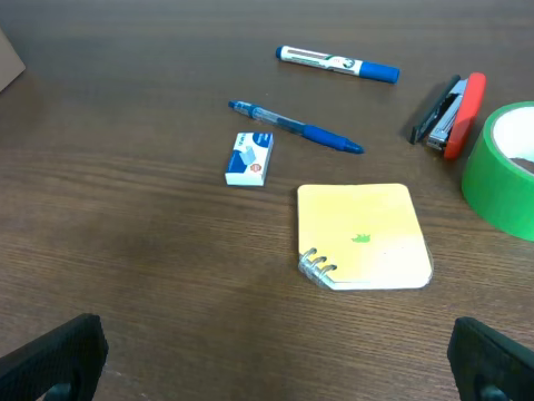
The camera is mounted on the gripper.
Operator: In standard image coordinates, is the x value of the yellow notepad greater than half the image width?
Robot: Yes.
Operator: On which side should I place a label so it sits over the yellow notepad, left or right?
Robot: Right.
